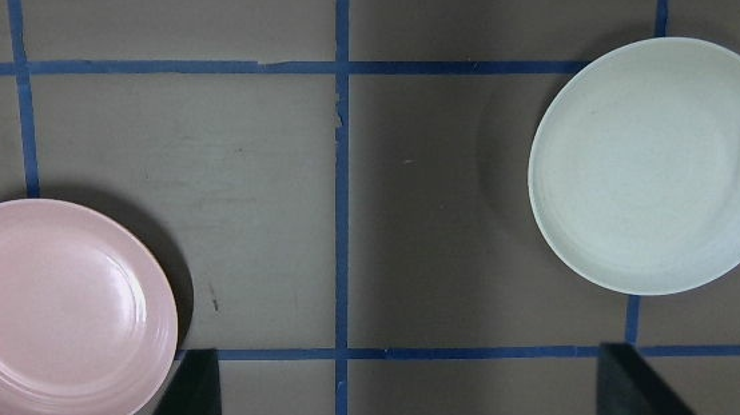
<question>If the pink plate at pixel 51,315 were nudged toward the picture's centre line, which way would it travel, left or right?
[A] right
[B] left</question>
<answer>[A] right</answer>
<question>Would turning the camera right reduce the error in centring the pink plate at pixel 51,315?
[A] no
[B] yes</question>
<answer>[A] no</answer>
